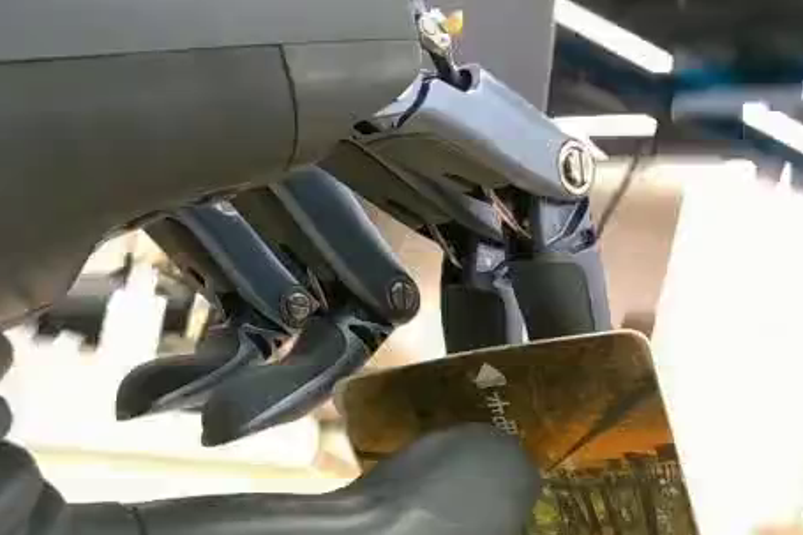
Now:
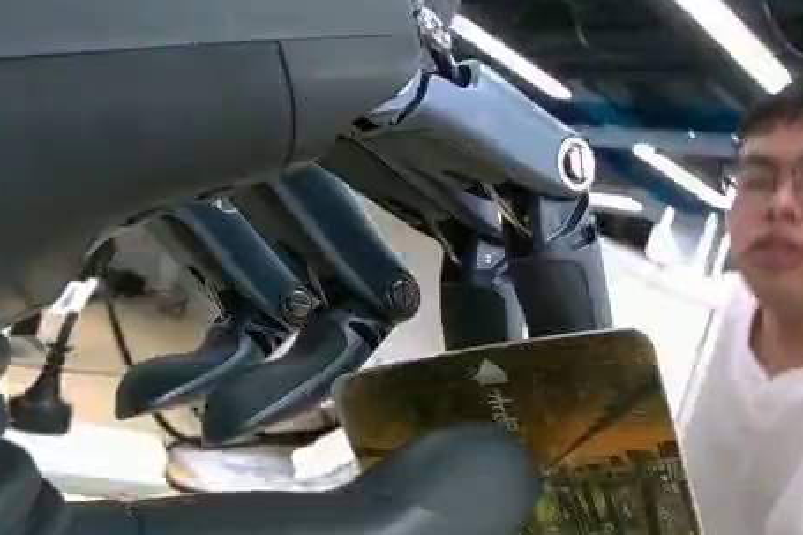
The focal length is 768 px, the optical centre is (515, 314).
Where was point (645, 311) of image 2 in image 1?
[792, 255]
